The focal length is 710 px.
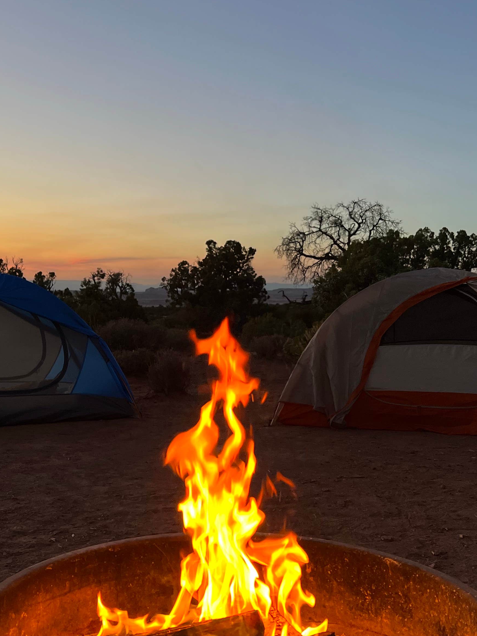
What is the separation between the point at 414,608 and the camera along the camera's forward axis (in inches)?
97.9

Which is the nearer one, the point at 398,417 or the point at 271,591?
the point at 271,591

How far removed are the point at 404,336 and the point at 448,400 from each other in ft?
2.89

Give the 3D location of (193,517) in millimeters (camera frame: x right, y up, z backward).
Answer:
(-169, -750, -2630)

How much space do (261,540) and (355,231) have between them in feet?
77.7

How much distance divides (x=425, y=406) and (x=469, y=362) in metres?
0.70

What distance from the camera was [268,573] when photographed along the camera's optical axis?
8.41 ft

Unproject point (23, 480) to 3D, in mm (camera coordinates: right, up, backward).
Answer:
(-1920, -1460, -6192)

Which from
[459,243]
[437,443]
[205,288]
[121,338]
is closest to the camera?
[437,443]

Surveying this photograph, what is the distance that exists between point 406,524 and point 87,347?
4.98m

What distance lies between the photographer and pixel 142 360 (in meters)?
12.9

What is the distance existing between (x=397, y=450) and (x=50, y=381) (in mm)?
4268

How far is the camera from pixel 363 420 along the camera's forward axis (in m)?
8.43

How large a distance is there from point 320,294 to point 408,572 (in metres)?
18.5

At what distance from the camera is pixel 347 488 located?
6.13 m

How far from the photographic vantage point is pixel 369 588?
2.60 meters

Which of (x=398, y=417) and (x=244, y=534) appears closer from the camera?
(x=244, y=534)

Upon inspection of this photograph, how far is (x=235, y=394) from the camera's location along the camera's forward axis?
2994 millimetres

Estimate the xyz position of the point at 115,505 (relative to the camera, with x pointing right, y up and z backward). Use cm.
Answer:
(-98, -150, -557)

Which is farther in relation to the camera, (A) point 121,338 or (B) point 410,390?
(A) point 121,338

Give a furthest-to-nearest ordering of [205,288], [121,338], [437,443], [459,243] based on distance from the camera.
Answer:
[205,288] → [459,243] → [121,338] → [437,443]

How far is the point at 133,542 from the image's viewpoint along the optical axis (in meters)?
2.65

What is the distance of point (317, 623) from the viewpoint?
106 inches
